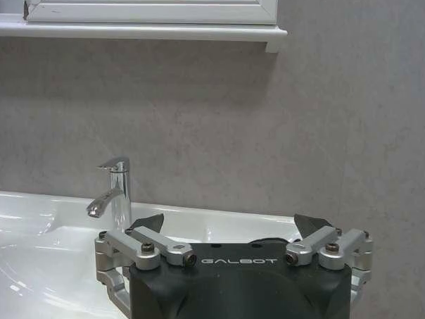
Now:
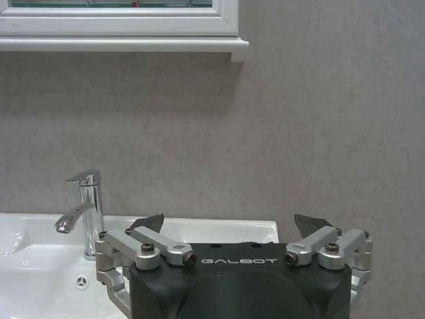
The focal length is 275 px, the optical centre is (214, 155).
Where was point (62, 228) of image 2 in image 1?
[93, 212]
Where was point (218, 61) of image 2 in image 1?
[252, 51]
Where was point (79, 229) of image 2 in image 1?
[108, 214]
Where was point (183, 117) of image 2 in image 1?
[213, 108]
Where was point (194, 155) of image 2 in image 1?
[223, 146]
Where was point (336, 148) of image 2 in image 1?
[372, 145]
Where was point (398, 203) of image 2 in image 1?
out of view
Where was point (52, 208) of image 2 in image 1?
[82, 192]
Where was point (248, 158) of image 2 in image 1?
[278, 152]
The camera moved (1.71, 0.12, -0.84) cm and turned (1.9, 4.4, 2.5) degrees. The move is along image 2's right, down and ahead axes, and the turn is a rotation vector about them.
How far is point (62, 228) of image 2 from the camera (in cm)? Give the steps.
In image 1: (93, 212)
Lens distortion: small
Without the rotation = (93, 212) rotated by (-1.9, -4.4, -2.5) degrees = (69, 230)
Shift in x = 69 - 62 = 7 px, too small to triangulate
Depth: about 47.5 cm
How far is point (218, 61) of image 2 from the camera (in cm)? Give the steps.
In image 1: (252, 51)
Lens distortion: small
Without the rotation = (252, 51) rotated by (-1.9, -4.4, -2.5) degrees = (226, 61)
Shift in x = 226 - 218 = 8 px, too small to triangulate
Depth: about 61.4 cm
